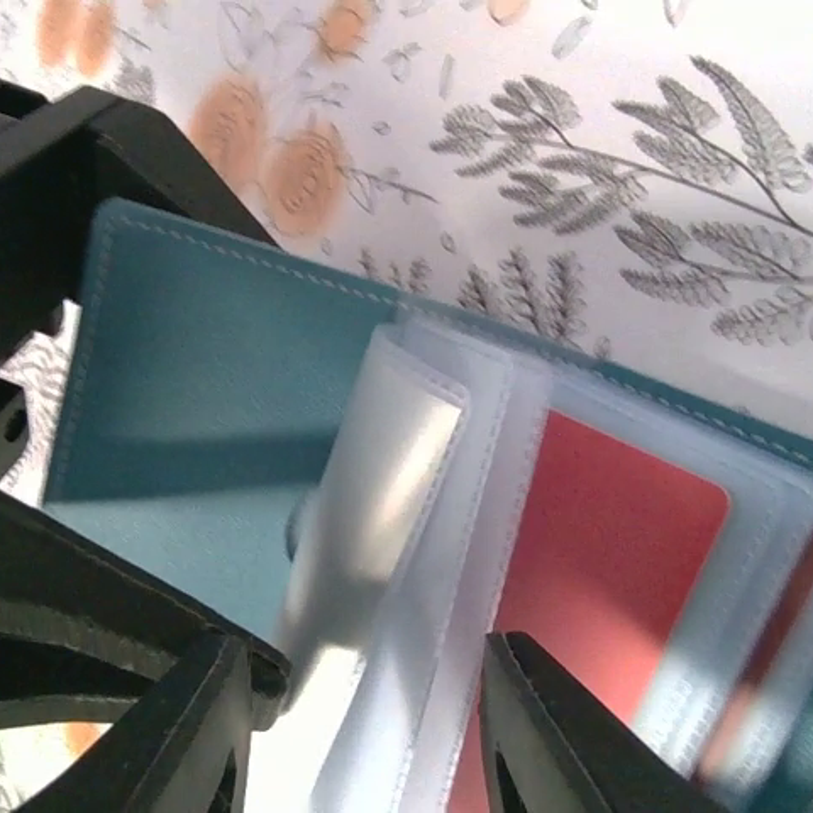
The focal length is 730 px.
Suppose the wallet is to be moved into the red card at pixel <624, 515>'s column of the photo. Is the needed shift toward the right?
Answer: Yes.
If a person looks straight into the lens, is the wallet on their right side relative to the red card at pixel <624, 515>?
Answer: Yes.
